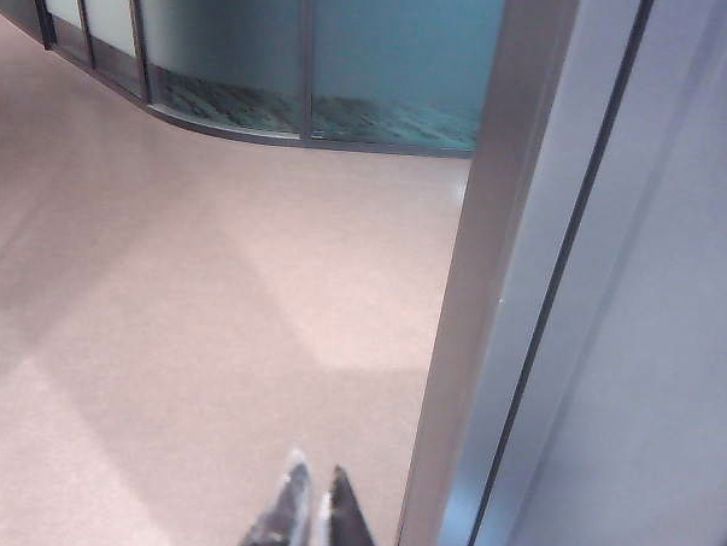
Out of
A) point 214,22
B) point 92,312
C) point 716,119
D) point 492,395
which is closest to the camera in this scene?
point 716,119

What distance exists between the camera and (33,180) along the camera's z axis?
2.124 meters

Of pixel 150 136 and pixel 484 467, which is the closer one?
pixel 484 467

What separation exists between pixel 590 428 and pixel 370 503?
0.872 m

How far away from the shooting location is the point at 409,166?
2.549 meters

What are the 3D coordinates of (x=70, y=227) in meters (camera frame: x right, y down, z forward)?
(-0.987, -0.155, 1.867)

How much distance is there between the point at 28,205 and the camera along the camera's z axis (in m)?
1.963

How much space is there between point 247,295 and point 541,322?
1419mm

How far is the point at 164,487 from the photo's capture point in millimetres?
1092

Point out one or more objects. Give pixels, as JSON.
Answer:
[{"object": "curved glass partition", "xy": [275, 64]}]

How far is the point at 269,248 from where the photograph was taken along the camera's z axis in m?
1.854

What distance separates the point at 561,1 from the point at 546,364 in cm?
17.4

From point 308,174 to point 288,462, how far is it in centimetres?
148.2

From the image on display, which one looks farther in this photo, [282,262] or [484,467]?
[282,262]

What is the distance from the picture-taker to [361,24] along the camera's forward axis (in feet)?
7.786

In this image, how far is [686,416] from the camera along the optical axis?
31.1 cm

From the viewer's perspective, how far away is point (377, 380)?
137.9 centimetres

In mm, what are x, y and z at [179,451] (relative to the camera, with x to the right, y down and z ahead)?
(-387, 375, 1162)
